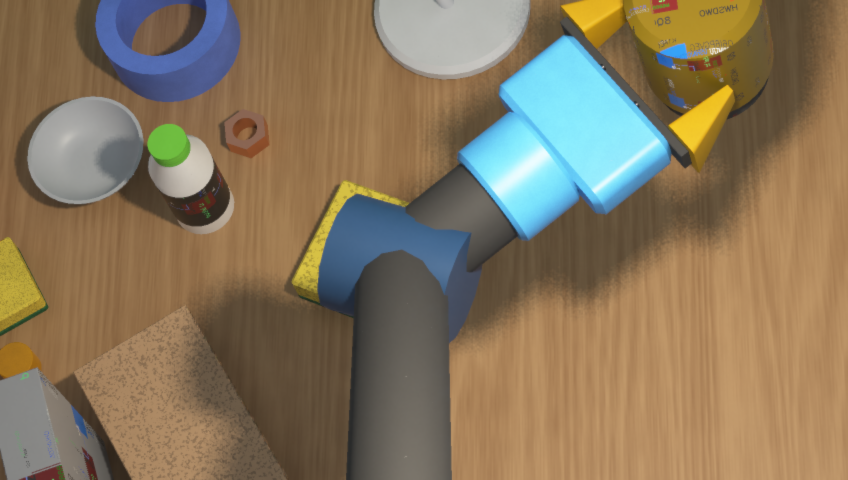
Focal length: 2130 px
Prompt: Looking at this photo, what's the depth of point 303,266?
Response: 1.6 metres

Prompt: Which is farther from the spot the photo was taken from, point 426,421 or the nut at 243,123?
Response: the nut at 243,123

Prompt: Say the depth of the bowl at 85,150.
Response: 1.7 metres

Prompt: Is the cylinder at 17,359 at less than 0.95 metres from the camera? True or false?
Response: false

Prompt: What distance separates the cylinder at 17,359 from the nut at 243,123?
Response: 0.3 metres

Prompt: What's the camera depth reading for point 395,58?
Response: 1.7 metres

